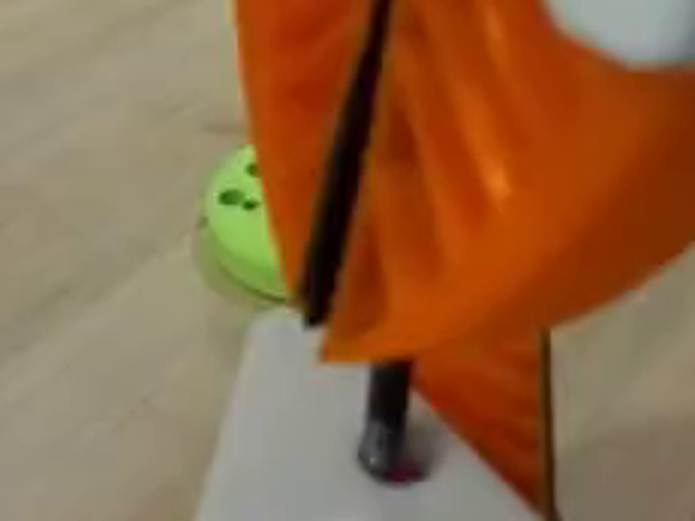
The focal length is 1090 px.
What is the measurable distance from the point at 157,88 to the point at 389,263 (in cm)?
41.3

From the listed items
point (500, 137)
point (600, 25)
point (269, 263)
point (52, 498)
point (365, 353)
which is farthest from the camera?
point (269, 263)

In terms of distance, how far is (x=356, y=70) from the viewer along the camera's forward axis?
12.9cm

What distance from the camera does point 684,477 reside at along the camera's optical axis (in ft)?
1.12

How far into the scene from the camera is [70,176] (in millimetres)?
475

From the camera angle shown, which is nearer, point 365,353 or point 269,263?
point 365,353

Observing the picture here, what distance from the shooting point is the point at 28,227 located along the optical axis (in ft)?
1.48

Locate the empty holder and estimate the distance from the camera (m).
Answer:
(326, 513), 0.116 m

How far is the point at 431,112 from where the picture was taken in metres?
0.12

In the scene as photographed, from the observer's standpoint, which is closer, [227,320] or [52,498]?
[52,498]

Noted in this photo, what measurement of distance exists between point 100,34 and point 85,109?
0.217 ft

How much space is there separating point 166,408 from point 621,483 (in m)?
0.15

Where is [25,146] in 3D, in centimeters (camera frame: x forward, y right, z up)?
(49.2, -13.3, 4.9)

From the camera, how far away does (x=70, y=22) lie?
0.57 metres

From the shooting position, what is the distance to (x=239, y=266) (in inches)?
16.18

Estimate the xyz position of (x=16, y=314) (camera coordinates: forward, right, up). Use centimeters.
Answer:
(41.5, -11.4, -1.8)

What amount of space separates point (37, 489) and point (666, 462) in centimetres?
19.4

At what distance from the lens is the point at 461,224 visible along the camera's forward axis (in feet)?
0.38
